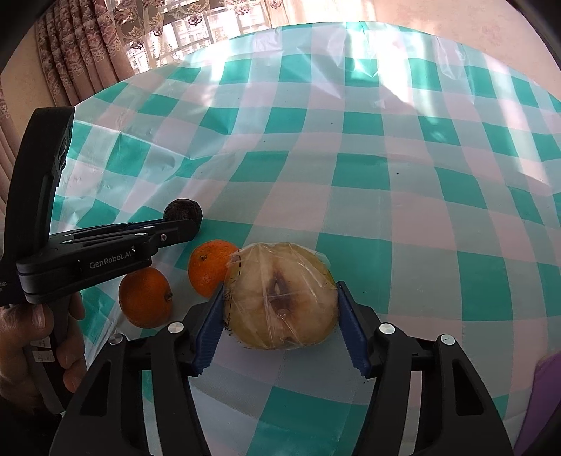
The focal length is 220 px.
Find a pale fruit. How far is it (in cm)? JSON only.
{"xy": [281, 293], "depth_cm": 10.5}
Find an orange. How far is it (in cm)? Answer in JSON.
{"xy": [144, 292], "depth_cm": 11.7}
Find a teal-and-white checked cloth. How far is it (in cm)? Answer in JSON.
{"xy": [394, 151], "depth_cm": 21.4}
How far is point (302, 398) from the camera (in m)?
0.094
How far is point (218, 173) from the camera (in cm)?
24.7
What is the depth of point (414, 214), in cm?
15.6
